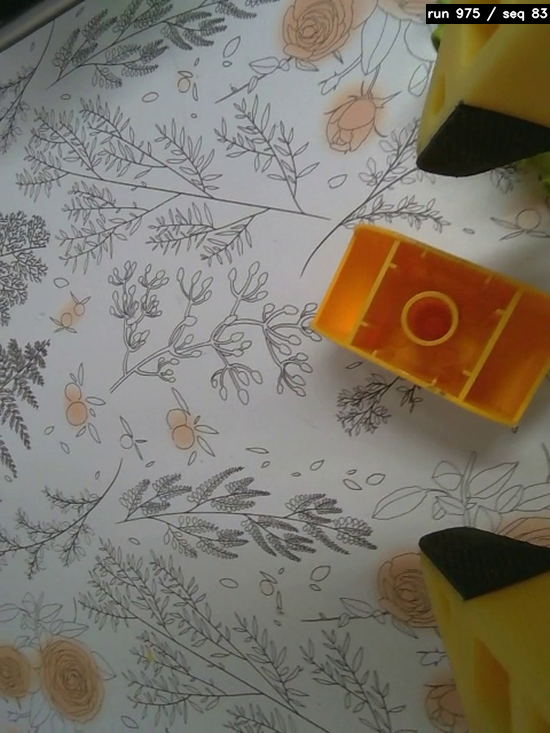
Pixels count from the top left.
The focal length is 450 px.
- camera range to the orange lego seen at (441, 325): 11.3 centimeters.
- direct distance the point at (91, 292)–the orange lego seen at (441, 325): 15.4 centimeters.
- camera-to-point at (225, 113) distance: 17.3 centimeters.
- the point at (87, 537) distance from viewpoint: 20.5 centimeters.
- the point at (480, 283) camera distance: 10.6 centimeters.
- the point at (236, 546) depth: 17.7 centimeters.
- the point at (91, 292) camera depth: 20.0 centimeters.
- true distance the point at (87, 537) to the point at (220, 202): 16.1 centimeters.
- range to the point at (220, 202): 17.5 centimeters.
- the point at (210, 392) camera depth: 17.9 centimeters.
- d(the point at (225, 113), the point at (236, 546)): 17.0 centimeters.
